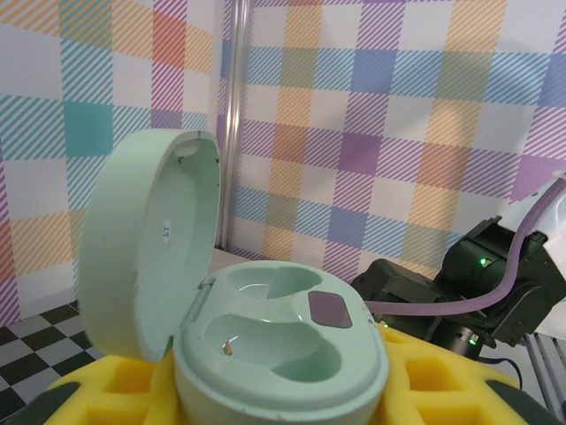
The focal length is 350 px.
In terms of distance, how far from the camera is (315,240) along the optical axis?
88.0cm

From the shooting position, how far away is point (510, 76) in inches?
25.11

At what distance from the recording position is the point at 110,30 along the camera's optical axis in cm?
57.4

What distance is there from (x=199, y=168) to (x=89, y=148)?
1.871 ft

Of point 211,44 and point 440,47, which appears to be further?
point 211,44

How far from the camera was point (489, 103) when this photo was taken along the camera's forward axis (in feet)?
2.164

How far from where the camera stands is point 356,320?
0.083 metres

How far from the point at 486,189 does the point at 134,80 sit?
71.1cm

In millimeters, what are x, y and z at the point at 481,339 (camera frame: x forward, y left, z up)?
(285, -168, -104)

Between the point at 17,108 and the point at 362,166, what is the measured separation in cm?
63.9

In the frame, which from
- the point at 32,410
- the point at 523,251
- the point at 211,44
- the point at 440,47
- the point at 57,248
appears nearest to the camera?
the point at 32,410

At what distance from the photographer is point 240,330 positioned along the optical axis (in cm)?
8.1

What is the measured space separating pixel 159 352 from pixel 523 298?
0.280m

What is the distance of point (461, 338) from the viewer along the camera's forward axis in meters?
0.285

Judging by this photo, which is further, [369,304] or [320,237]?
[320,237]

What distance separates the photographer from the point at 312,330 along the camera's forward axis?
7.8 cm

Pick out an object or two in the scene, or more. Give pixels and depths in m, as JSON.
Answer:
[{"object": "mint green charging case", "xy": [279, 345], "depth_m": 0.080}]

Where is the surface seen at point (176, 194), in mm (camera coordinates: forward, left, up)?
(101, 30, 6)
